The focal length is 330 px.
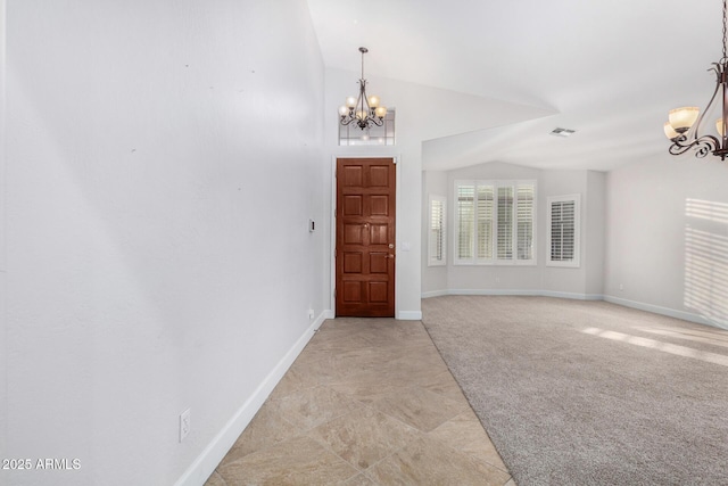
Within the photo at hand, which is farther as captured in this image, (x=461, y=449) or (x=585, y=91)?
(x=585, y=91)

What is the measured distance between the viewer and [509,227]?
7805 millimetres

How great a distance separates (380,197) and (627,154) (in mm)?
4803

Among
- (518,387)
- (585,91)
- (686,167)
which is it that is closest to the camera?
(518,387)

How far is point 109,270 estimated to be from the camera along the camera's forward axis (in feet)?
3.59

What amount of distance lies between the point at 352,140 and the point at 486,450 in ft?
14.4

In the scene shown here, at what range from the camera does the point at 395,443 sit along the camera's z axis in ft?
6.48

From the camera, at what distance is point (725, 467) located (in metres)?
1.82

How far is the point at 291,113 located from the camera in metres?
3.26

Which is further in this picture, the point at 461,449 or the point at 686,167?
the point at 686,167

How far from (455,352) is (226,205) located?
9.43 ft

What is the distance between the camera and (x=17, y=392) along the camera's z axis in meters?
0.82

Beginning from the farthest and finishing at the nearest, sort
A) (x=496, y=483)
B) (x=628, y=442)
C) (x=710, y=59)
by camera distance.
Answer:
(x=710, y=59) > (x=628, y=442) > (x=496, y=483)

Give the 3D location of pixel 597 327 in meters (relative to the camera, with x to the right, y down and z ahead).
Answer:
(3.44, 1.24, 4.93)

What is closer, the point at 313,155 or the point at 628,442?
the point at 628,442

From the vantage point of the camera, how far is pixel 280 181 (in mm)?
2912

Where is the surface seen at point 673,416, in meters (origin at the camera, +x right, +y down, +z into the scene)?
(2.19, 1.22, 2.36)

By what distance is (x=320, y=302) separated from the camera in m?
4.79

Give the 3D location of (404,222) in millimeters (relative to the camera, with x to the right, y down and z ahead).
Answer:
(616, -313, 5105)

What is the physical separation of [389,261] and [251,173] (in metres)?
3.16

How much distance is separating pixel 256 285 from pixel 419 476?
1503 mm

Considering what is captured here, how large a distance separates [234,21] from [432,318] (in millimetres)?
4592

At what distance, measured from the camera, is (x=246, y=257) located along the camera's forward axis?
7.13ft
